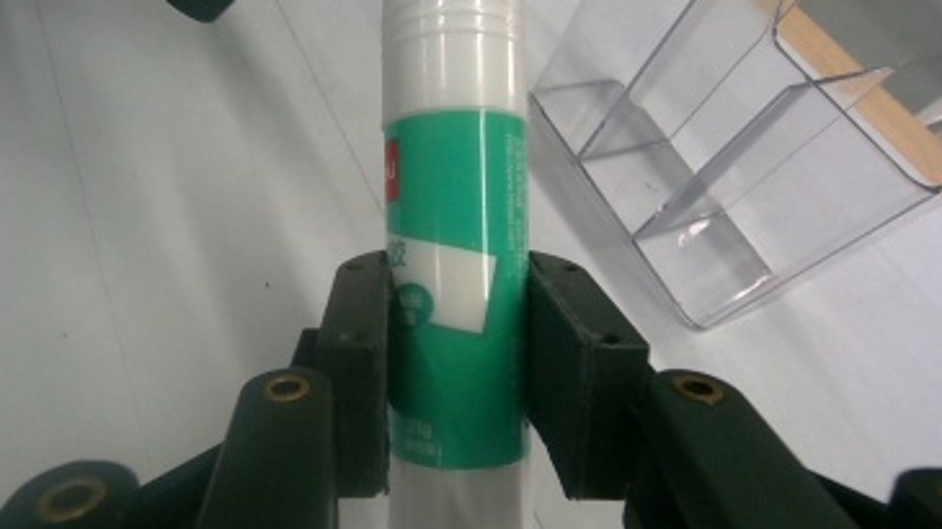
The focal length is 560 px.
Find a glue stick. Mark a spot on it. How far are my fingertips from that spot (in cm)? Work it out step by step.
Where the fingertips would meet: pixel (451, 300), depth ≈ 11.2 cm
Glue stick: pixel (450, 21), depth ≈ 9.1 cm
Forward = object depth - fingertip depth = 9.1 - 11.2 = -2.1 cm
Right of the fingertips ≈ -0.2 cm
Down from the fingertips ≈ -4.7 cm
Total distance = √(forward² + right² + down²) = √((-2.1)² + (-0.2)² + (-4.7)²) = 5.2 cm
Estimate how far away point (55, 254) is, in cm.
16.5
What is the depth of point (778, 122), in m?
0.159
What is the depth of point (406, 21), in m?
0.094
